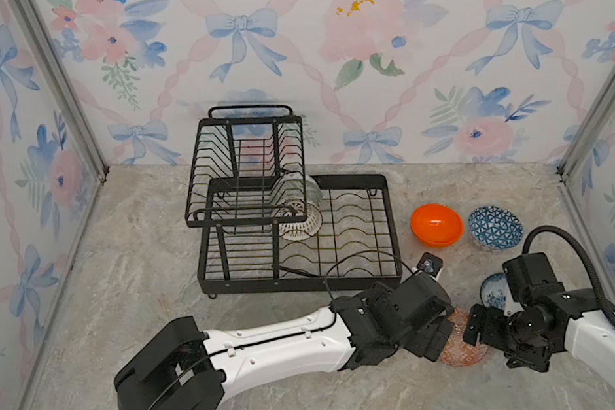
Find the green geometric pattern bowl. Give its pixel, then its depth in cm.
(310, 189), 109.6 cm
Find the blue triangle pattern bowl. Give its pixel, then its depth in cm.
(491, 227), 109.3 cm
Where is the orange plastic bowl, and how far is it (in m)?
(432, 225), 1.080 m
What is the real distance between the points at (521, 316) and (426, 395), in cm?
25.6
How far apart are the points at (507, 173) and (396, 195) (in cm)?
29.2
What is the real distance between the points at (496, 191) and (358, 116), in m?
0.384
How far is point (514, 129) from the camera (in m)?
1.173
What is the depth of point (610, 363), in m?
0.540
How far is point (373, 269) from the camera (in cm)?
103.5
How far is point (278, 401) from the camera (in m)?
0.869
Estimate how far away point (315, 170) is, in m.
1.222
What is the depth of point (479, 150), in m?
1.222
